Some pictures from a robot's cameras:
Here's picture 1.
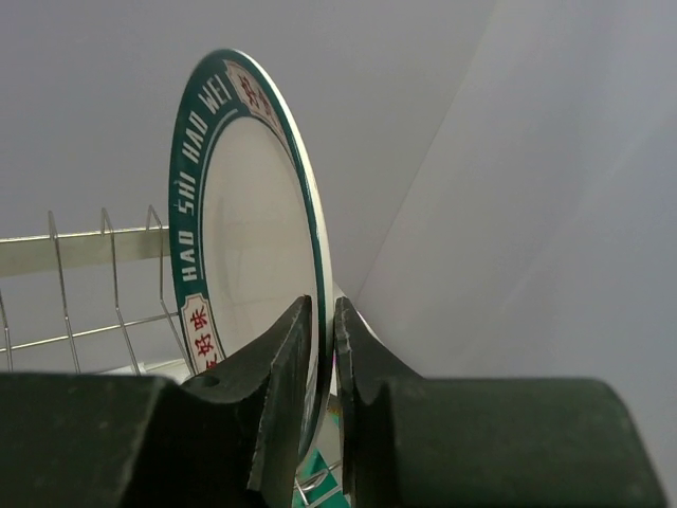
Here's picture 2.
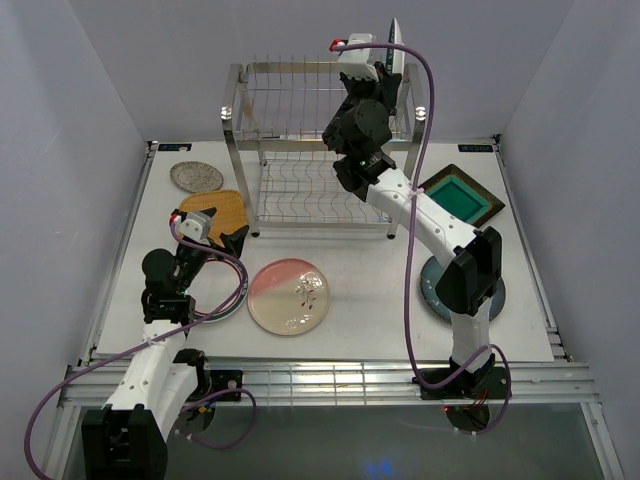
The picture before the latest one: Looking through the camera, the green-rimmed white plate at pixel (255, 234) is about 9in away.
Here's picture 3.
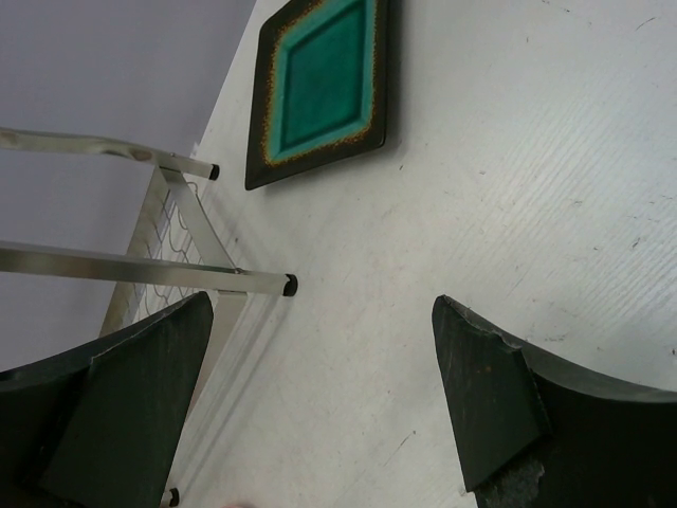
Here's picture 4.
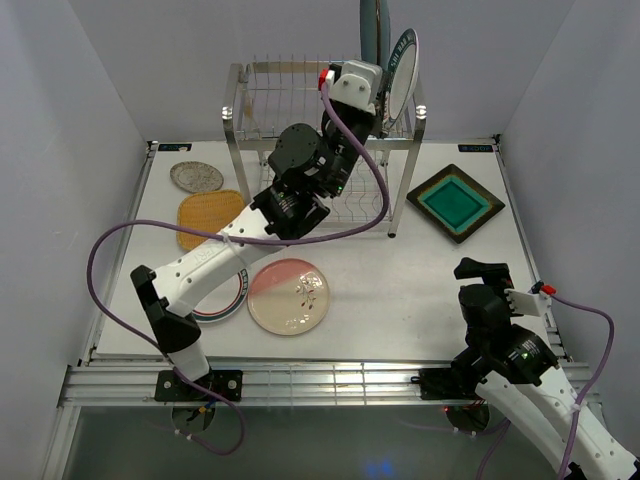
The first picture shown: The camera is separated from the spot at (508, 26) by 21in.
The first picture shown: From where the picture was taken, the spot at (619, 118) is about 18in away.
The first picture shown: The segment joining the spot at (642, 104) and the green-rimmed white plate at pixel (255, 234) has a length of 18in.
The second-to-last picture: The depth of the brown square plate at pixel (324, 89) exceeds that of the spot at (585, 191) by 7in.
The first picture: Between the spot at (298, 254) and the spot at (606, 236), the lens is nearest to the spot at (298, 254).
